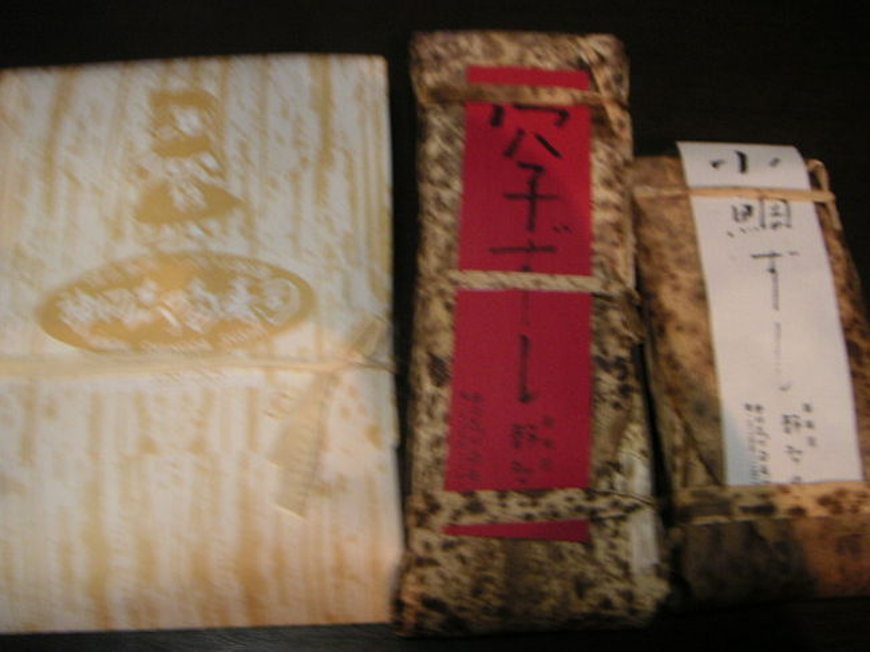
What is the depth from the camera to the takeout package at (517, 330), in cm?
35.2
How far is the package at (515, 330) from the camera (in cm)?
35.2
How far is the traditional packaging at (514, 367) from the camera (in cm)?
35.2
